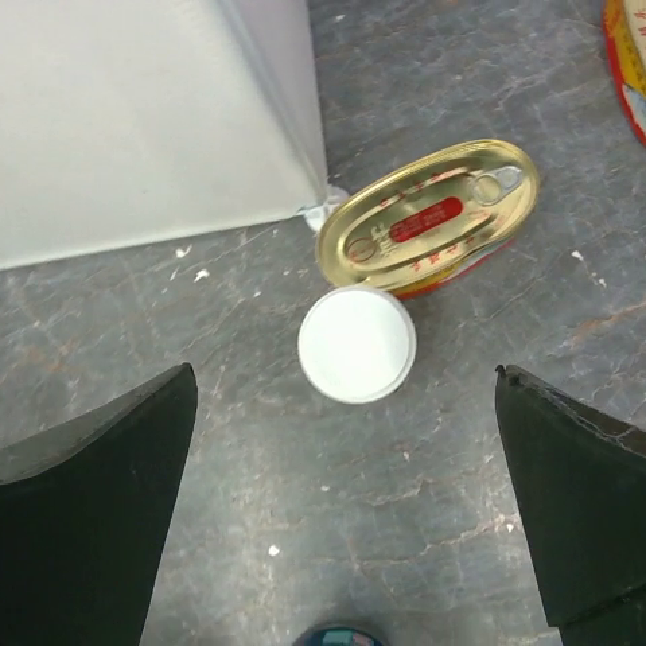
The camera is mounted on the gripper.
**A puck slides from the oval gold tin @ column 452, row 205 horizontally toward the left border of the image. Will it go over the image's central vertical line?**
yes

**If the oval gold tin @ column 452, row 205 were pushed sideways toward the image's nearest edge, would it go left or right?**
right

